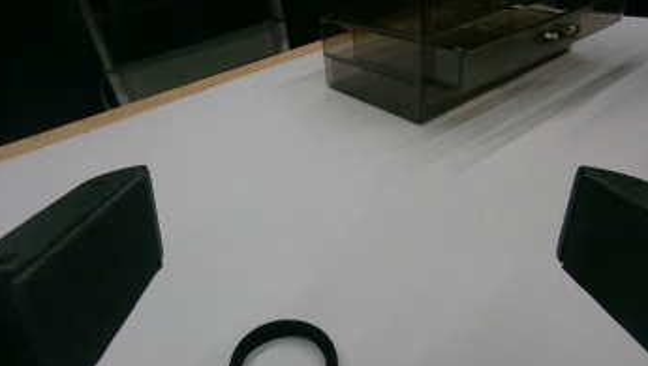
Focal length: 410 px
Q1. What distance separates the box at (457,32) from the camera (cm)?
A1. 32.4 cm

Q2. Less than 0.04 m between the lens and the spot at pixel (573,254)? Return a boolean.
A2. False

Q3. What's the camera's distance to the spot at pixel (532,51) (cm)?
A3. 36.3 cm

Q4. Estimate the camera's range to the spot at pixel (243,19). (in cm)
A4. 194.0 cm

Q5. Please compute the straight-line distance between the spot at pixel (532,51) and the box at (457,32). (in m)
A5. 0.090 m

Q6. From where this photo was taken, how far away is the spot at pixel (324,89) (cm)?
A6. 43.7 cm

